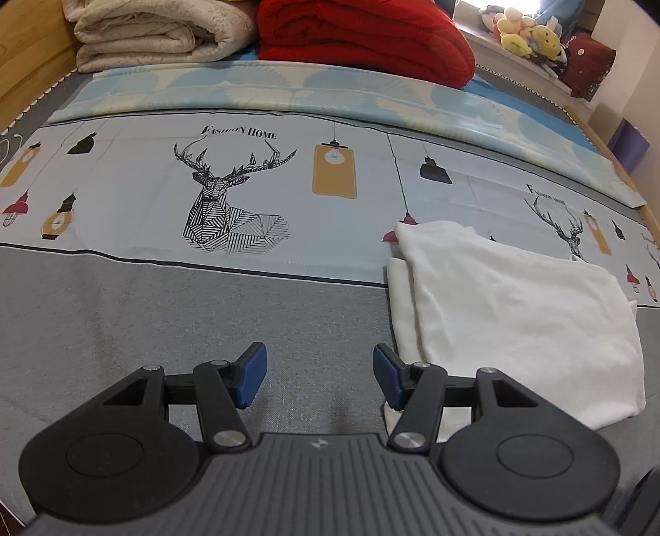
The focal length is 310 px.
what depth is the bedsheet at (231, 198) at
(in centimeters) A rough figure will do. Return JSON. -> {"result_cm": 35}
At which pixel can you see a red blanket, and how far away, in centimeters? Return JSON. -> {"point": [363, 37], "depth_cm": 54}
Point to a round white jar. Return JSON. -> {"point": null}
Point to a white garment. Return JSON. -> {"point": [512, 313]}
